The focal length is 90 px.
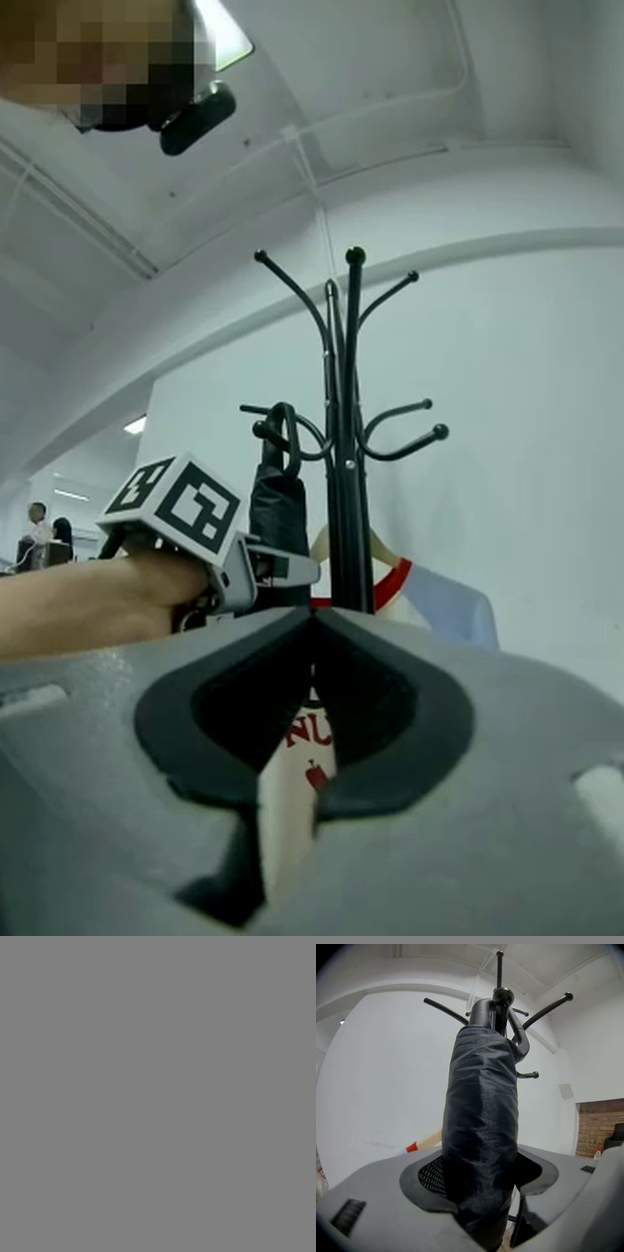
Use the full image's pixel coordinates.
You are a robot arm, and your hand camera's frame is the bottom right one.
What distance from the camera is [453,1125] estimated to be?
0.232ft

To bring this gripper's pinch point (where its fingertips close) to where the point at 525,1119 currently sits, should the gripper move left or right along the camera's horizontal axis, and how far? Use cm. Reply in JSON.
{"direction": "right", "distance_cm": 38.7}

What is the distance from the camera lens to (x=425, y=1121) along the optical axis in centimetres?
40.2

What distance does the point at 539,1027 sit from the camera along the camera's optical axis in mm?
795

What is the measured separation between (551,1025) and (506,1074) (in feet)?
7.281

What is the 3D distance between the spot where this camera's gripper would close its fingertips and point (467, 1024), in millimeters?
233

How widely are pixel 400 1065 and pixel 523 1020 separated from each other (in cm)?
115.8

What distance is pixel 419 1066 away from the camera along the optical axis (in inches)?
16.71

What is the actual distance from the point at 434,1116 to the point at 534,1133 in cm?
74.3

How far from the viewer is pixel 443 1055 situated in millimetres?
466

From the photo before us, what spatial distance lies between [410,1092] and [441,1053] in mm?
258

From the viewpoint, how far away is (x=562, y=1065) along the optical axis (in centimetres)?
85.7

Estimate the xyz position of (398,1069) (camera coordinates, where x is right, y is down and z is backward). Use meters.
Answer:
(-0.366, -0.145, -0.392)

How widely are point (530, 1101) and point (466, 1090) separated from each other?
2.412 ft

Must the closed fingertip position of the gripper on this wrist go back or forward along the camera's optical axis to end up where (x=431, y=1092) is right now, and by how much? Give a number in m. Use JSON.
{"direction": "forward", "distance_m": 0.320}

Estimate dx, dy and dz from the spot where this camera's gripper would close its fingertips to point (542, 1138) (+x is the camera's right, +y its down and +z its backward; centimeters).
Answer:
(62.5, 31.7, -52.2)

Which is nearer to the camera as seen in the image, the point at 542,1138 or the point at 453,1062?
the point at 453,1062

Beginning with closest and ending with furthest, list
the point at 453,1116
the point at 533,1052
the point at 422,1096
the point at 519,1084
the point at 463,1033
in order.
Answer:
the point at 453,1116 → the point at 463,1033 → the point at 422,1096 → the point at 519,1084 → the point at 533,1052

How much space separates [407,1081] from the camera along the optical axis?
1.314 feet

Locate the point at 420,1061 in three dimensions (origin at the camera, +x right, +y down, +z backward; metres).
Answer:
(-0.257, -0.190, -0.430)

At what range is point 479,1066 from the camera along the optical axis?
0.232ft

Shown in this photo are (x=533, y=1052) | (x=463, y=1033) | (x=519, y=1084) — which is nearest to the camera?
(x=463, y=1033)

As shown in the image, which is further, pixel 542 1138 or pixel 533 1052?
pixel 533 1052

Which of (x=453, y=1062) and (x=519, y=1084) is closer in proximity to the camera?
(x=453, y=1062)

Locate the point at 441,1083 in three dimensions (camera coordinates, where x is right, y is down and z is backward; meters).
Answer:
(-0.144, -0.073, -0.447)

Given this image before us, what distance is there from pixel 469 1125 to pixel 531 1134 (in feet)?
2.504

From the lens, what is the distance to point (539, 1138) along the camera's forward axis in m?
0.616
